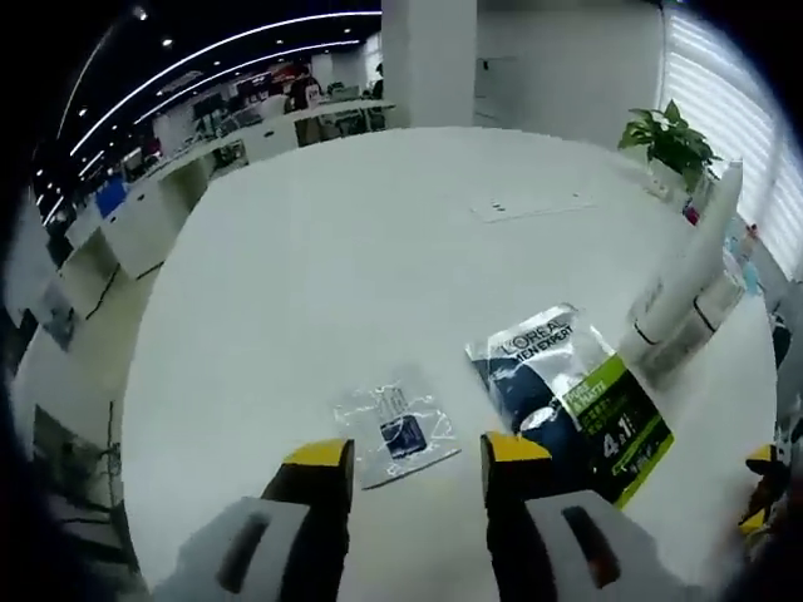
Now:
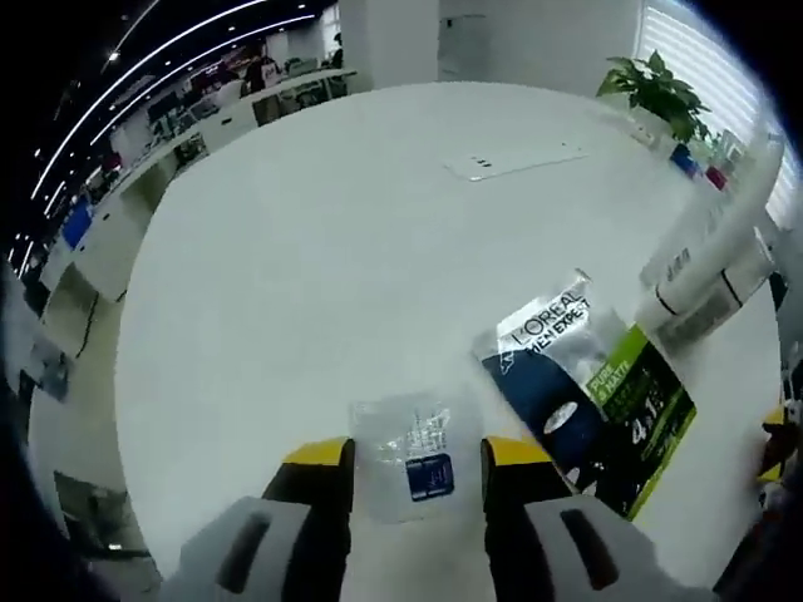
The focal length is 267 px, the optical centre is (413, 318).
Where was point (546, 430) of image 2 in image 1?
[522, 428]
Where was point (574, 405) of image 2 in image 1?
[549, 411]
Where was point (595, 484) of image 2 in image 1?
hidden
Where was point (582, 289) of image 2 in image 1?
[568, 318]
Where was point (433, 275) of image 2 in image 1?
[440, 293]
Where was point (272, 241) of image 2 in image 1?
[307, 248]
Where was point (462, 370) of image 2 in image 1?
[454, 369]
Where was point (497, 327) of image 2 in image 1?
[488, 339]
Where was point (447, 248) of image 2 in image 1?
[455, 274]
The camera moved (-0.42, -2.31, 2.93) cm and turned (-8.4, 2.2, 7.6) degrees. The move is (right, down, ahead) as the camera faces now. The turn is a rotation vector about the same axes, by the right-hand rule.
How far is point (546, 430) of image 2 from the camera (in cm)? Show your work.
In image 1: (522, 428)
Lens distortion: too large to triangulate
Depth ≈ 11.5 cm
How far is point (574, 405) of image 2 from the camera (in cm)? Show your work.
In image 1: (549, 411)
Lens distortion: too large to triangulate
Depth ≈ 12.0 cm
